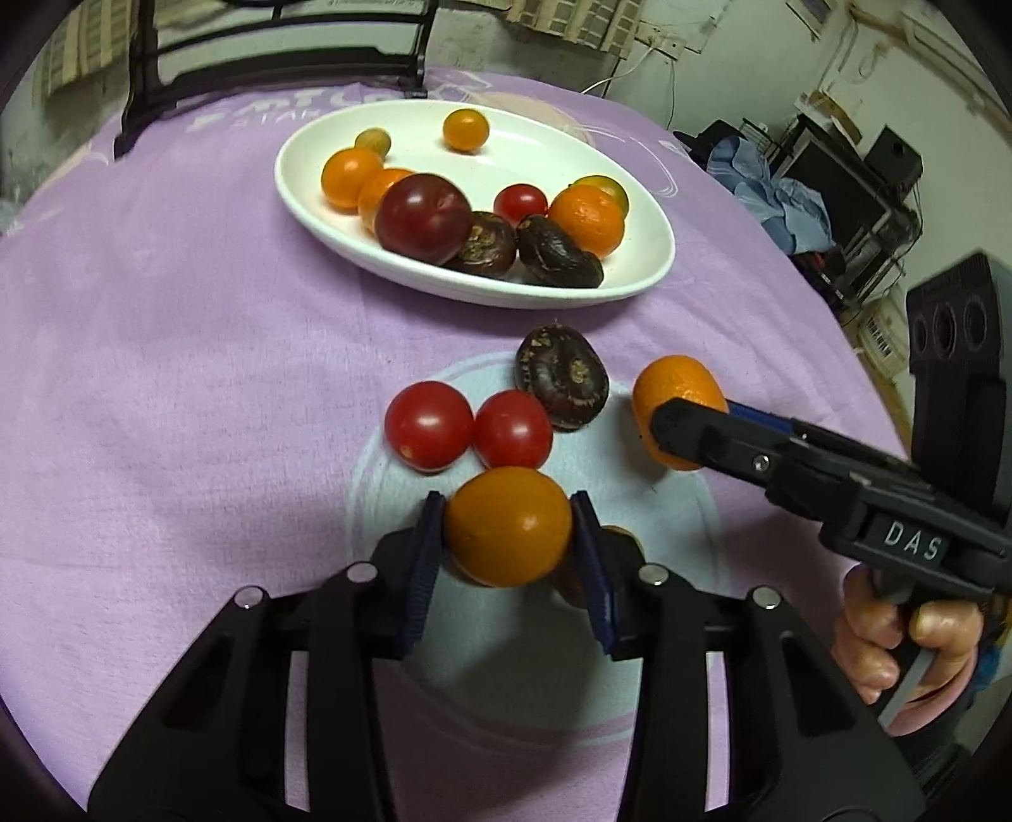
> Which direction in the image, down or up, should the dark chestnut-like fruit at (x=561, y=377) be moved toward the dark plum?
up
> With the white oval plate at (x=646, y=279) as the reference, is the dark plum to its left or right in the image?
left
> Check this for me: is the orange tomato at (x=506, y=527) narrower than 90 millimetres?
yep
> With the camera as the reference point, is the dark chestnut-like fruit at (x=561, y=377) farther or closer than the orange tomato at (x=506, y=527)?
farther
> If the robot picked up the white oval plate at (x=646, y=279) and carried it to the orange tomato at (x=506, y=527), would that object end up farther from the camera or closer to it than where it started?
closer
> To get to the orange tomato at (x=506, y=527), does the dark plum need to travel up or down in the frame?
down
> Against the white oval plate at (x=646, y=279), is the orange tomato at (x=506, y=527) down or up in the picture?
down
